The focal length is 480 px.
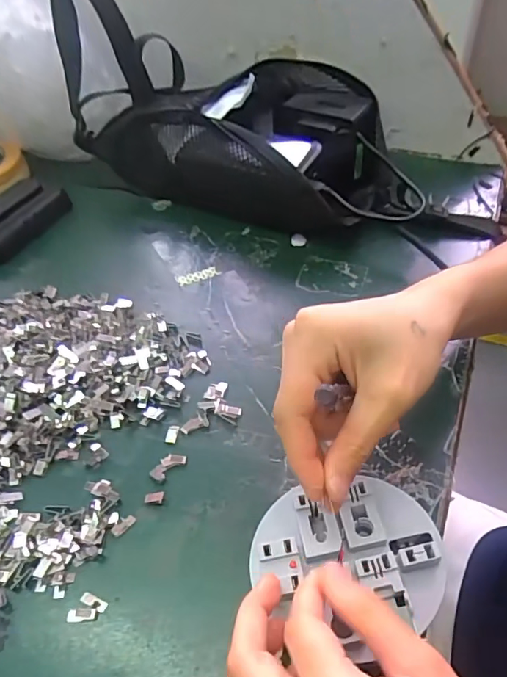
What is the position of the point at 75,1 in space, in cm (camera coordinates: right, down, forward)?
(-14.6, -27.7, 52.3)

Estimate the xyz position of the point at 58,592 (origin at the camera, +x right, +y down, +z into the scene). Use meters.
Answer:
(-0.105, 0.138, 0.253)

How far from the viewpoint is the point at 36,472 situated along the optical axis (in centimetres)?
31.4

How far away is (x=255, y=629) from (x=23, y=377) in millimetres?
245

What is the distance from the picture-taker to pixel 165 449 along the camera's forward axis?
316 mm

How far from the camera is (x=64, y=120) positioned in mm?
566

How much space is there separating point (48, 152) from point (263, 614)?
538mm

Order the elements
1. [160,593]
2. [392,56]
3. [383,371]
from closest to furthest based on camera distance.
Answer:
[383,371]
[160,593]
[392,56]

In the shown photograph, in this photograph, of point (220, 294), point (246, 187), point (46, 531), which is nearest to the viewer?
point (46, 531)

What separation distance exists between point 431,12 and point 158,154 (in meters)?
0.278

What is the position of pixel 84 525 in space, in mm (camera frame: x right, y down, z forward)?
(-97, 110, 278)

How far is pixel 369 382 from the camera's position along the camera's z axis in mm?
218

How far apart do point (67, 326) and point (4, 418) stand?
8.6cm

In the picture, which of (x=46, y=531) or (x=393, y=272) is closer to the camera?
(x=46, y=531)

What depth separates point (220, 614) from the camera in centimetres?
23.8

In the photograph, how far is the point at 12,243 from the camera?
0.485 metres

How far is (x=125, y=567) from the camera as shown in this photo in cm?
26.2

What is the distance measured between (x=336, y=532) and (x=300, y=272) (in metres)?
0.249

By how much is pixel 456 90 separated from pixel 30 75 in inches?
15.36

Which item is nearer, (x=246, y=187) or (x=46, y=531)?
(x=46, y=531)

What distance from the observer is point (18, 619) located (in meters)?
0.246

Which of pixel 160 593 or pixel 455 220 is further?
pixel 455 220

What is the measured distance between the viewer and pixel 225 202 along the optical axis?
0.492 m
